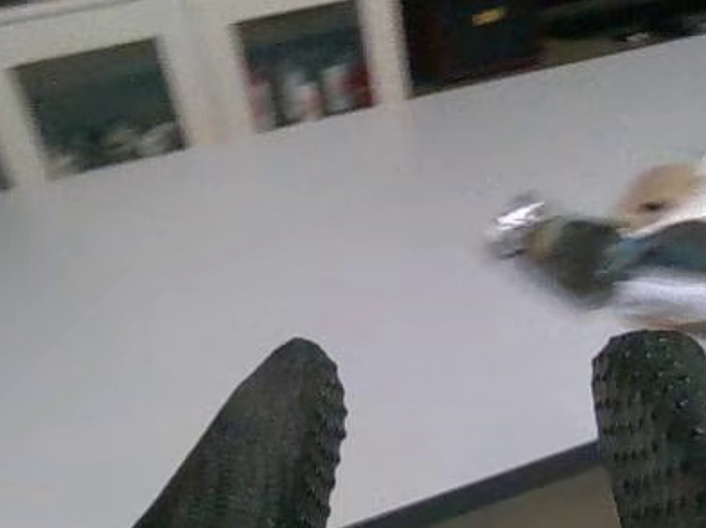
How much extra depth does pixel <335, 142> have over pixel <248, 440>? Answer in centimeters. Just the number.
=> 79.6
Depth-wise, how much farther is pixel <476, 498> than pixel <679, 354>? Answer in centimeters. Just the number.
=> 22.9
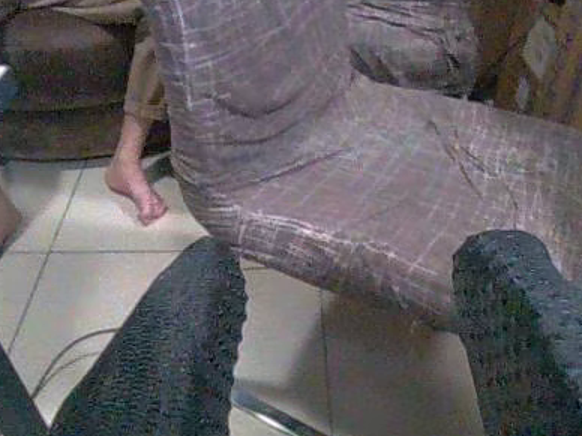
How much extra depth does pixel <441, 104> have over pixel <438, 306>? Answer in centimeters. Just the number.
=> 23.9
Depth-wise, how much farther is pixel <519, 68> than pixel <234, 65>? Answer in centimeters. Just the number.
=> 56.5
